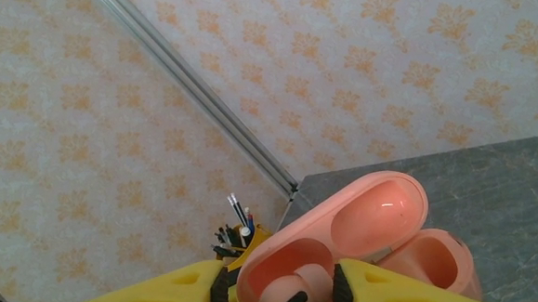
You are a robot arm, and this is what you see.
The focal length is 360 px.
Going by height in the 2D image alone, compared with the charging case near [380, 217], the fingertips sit lower.
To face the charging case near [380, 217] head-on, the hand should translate 1 inch to the right and 0 inches up.
